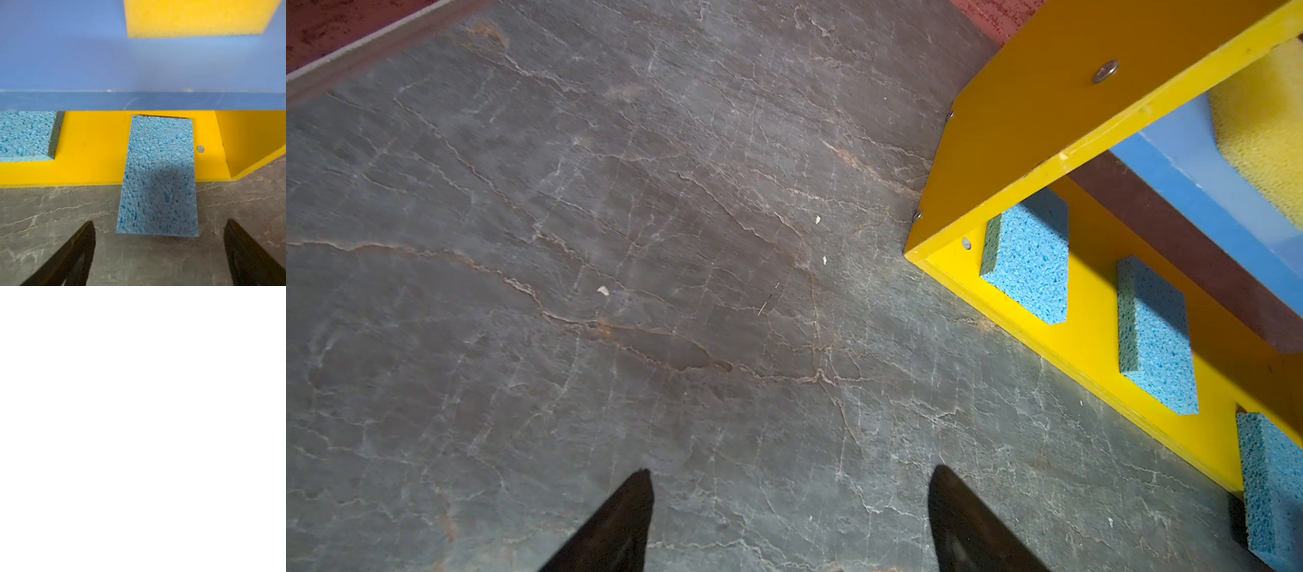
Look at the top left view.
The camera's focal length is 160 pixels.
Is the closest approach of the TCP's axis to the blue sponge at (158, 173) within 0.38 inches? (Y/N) N.
